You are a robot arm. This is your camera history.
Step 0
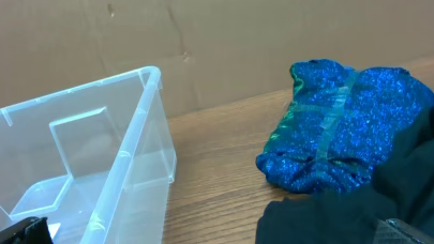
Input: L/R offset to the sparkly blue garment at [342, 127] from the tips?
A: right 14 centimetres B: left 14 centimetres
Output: A
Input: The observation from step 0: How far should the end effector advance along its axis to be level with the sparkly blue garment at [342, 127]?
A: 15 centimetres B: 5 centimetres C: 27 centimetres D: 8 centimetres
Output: C
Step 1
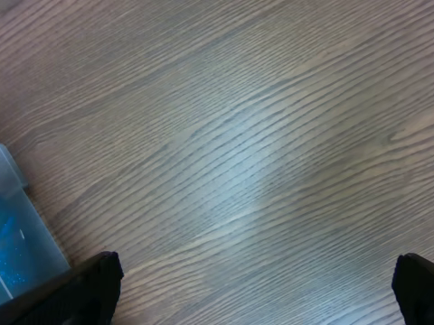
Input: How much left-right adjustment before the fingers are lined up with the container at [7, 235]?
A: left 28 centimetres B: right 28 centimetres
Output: A
